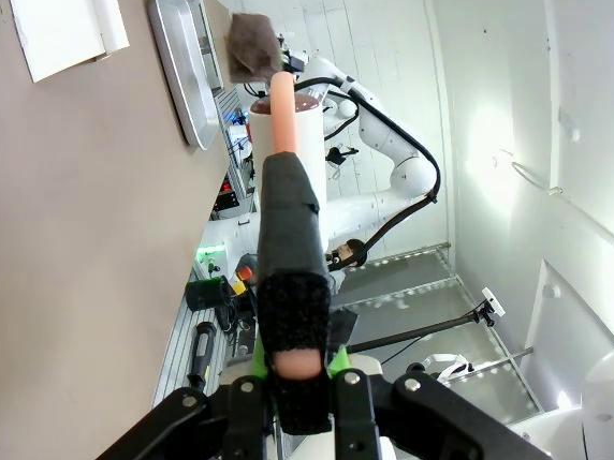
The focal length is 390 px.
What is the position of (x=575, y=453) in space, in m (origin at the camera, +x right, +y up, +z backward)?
(0.291, -0.239, -0.295)

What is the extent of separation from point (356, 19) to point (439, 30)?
34.22 inches

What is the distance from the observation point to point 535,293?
267.5 centimetres

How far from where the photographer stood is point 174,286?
541 mm

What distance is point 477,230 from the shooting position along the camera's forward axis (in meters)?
3.703

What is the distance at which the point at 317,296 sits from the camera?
0.098 meters

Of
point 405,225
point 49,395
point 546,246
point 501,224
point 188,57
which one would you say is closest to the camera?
point 49,395

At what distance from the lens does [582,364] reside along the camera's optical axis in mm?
2072

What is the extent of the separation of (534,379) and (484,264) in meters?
1.277

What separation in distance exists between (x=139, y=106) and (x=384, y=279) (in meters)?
4.163

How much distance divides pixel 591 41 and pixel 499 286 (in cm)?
241.4

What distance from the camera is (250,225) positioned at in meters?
1.071

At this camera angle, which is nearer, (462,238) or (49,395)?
(49,395)

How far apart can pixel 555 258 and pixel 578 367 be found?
2.616 feet

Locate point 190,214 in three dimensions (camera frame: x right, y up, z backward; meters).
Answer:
(-0.214, 0.028, -0.688)

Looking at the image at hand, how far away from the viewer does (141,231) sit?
47.1cm

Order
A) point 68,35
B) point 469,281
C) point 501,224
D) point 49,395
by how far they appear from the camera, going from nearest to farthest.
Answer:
1. point 49,395
2. point 68,35
3. point 501,224
4. point 469,281

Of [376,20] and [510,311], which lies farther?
[376,20]

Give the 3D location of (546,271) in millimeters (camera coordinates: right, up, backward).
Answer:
(1781, -300, -2487)

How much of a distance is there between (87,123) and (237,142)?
1.786 meters

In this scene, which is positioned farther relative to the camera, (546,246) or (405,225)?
(405,225)

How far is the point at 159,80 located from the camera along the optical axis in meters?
0.640

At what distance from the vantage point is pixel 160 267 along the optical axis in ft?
1.654
